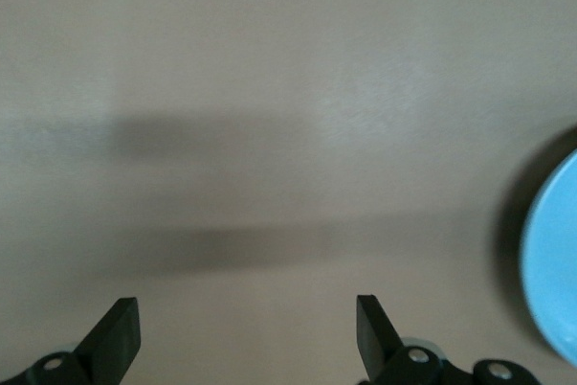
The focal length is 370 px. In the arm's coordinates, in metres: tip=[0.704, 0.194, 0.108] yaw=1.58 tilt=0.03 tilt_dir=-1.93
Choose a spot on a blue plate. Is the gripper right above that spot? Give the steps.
Blue plate: at (548, 256)
Spot straight below the gripper: (260, 231)
Error right in the image ≈ 0.209 m
Error up in the image ≈ -0.019 m
Image right, in the arm's axes = (cos(yaw), sin(yaw)) = (cos(1.58), sin(1.58)) = (-0.009, 1.000)
Image up, in the arm's axes = (-sin(yaw), cos(yaw)) = (-1.000, -0.009)
Move = error right × image right + error up × image up = 0.209 × (-0.009, 1.000) + (-0.019) × (-1.000, -0.009) = (0.017, 0.209) m
Goal = tip + move = (0.704, 0.194) + (0.017, 0.209) = (0.721, 0.403) m
Distance to move = √(0.017² + 0.209²) = 0.210 m
Lined up (within 0.02 m)? 0.210 ≥ 0.02, so no
